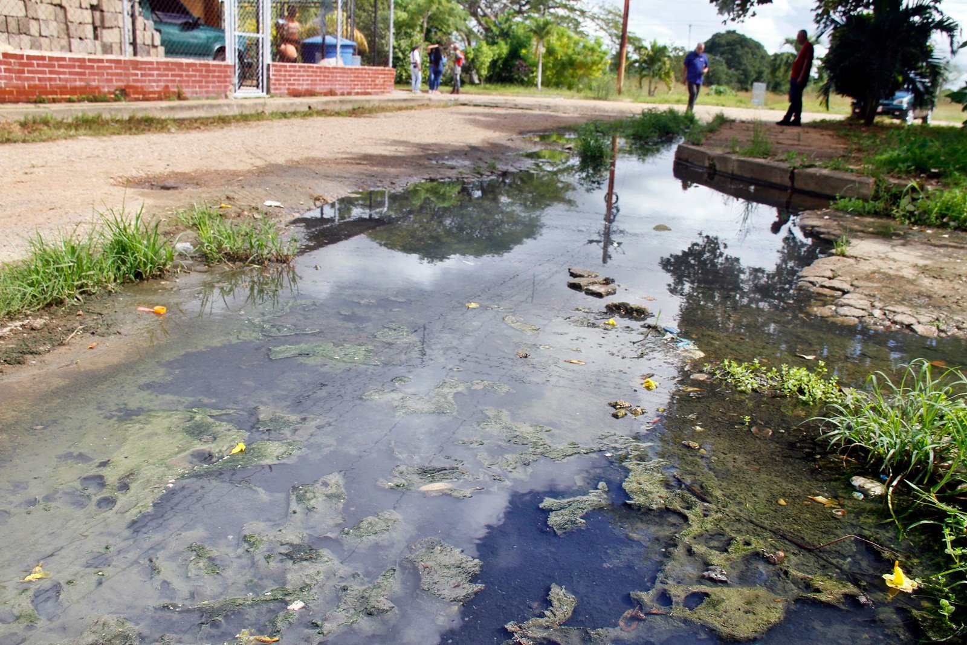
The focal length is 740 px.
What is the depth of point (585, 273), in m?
4.996
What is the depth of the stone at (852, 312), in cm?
459.8
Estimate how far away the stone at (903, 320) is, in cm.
449.2
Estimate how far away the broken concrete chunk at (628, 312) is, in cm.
436.7
